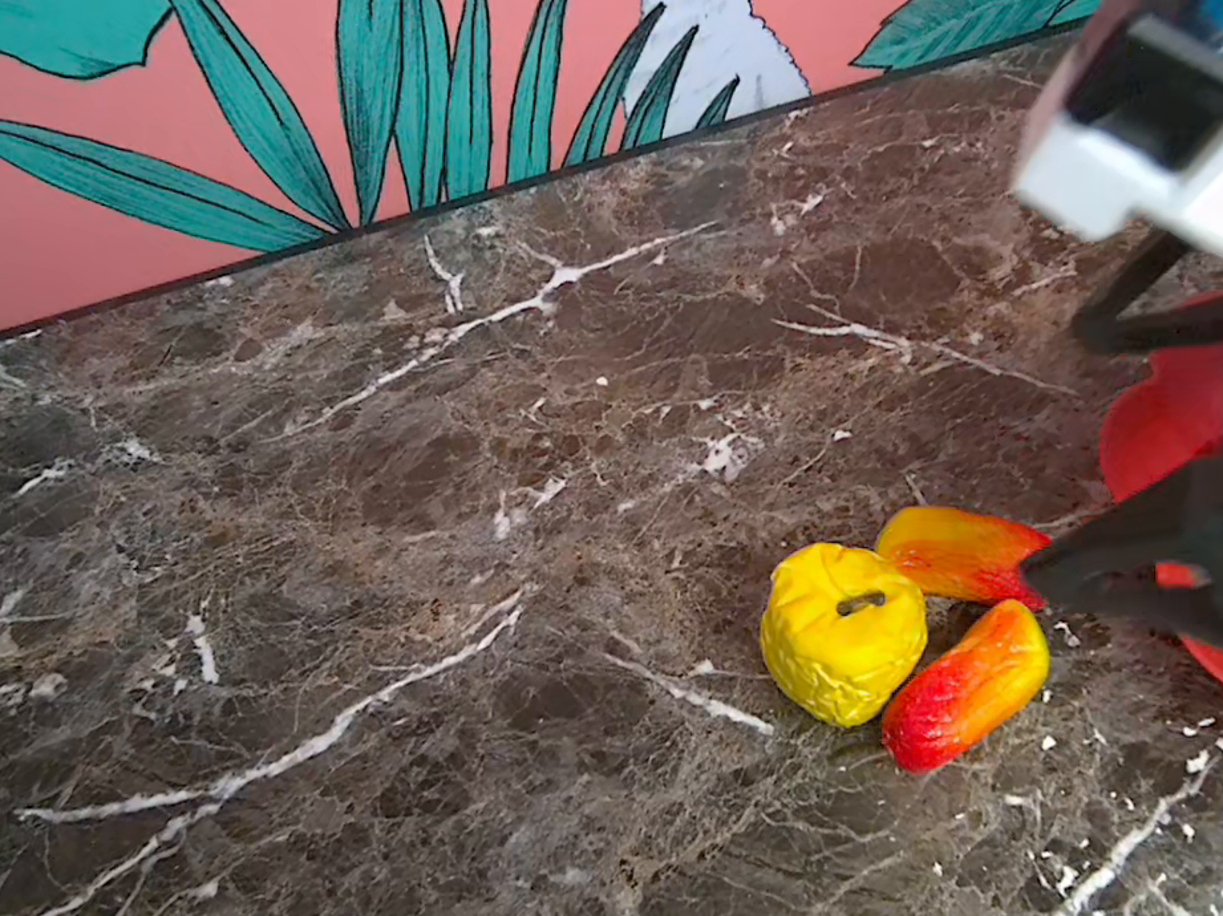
gripper opening for the bumpy round yellow fruit at pixel 845,624: 63 mm
measured depth of the bumpy round yellow fruit at pixel 845,624: 348 mm
